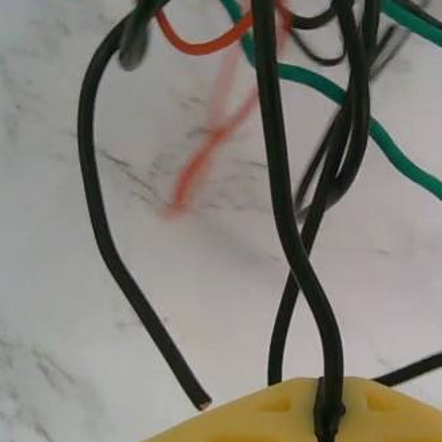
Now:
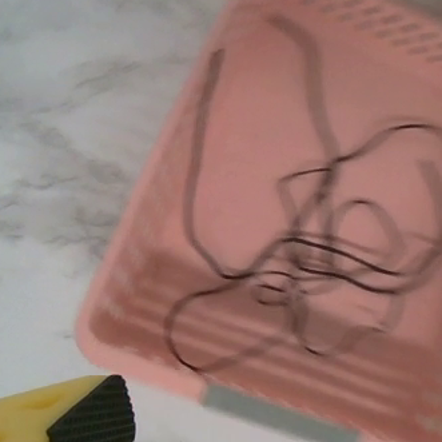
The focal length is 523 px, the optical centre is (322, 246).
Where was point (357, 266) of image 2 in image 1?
out of view
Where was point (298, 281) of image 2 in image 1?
out of view
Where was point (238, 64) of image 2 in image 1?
out of view
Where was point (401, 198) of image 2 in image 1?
out of view
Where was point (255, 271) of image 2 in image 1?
out of view
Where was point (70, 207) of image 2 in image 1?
out of view
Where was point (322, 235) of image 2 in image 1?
out of view
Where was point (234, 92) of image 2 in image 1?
out of view
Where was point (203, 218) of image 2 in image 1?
out of view
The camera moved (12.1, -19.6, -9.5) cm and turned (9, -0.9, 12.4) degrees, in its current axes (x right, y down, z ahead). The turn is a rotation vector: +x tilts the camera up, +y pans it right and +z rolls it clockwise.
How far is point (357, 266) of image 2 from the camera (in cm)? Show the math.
In image 1: out of view, so can't triangulate
Depth by eye ≈ 35.6 cm
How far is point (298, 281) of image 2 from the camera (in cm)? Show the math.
In image 1: out of view, so can't triangulate
Depth by eye ≈ 34.3 cm
